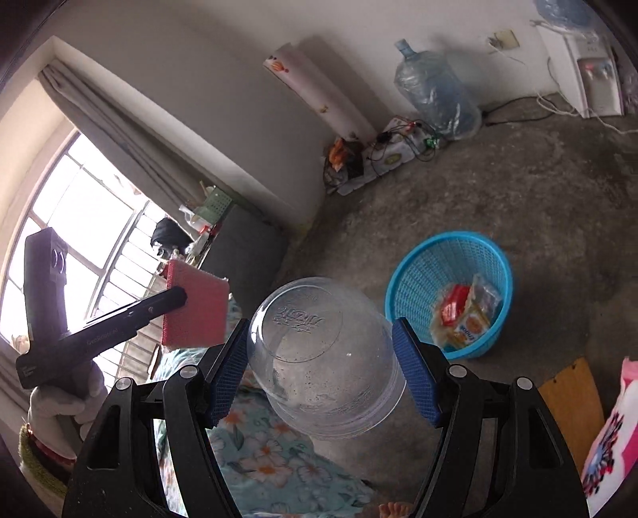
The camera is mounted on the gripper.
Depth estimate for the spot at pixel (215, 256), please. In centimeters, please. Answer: Somewhere near 112.8 cm.
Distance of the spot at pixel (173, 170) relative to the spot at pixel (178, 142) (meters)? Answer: roughly 0.191 m
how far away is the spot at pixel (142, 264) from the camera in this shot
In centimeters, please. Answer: Roughly 187.5 cm from the viewpoint.
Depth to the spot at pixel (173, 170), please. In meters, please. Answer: 1.179 m.
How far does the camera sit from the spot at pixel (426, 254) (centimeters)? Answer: Roughly 49.2 cm from the viewpoint.
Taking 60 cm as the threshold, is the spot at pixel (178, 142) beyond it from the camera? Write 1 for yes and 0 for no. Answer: 1
